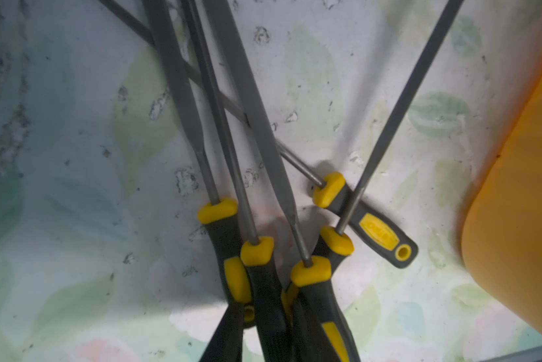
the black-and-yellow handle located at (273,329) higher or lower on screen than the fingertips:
lower
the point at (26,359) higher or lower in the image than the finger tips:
lower
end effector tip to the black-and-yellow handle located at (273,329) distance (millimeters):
11
